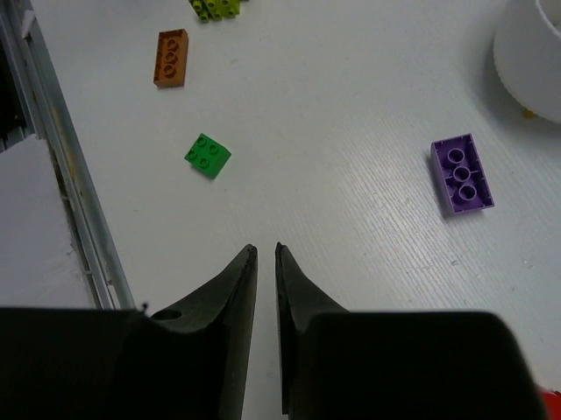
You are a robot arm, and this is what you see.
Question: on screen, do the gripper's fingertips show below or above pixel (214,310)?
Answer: above

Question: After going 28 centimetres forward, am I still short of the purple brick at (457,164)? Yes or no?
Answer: no

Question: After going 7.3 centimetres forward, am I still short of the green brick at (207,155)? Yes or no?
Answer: yes

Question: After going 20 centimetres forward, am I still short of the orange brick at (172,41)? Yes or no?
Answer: yes

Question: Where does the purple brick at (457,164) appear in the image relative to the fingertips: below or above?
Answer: above

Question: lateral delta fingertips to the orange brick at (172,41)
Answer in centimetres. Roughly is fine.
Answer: left by 12 centimetres

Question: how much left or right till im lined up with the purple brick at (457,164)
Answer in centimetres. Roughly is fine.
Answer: right by 15 centimetres

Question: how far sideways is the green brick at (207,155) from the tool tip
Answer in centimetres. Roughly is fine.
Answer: left by 7 centimetres

